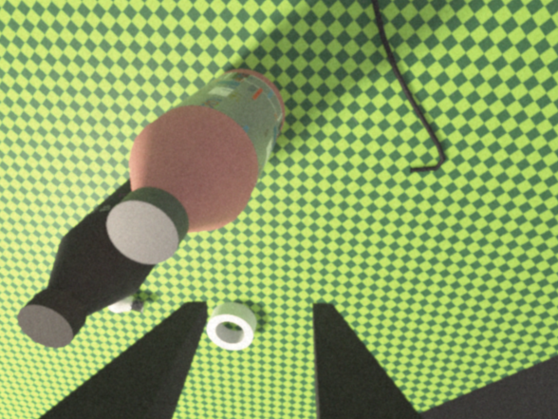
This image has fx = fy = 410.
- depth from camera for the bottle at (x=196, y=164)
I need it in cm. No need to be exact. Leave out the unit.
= 19
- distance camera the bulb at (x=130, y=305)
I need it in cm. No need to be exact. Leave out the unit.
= 43
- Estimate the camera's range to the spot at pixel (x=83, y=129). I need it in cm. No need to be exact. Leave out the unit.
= 36
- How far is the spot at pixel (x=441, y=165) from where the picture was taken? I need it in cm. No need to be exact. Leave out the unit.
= 33
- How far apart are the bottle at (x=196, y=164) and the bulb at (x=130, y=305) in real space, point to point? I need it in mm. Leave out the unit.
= 293
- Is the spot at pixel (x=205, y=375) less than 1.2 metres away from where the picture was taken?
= yes
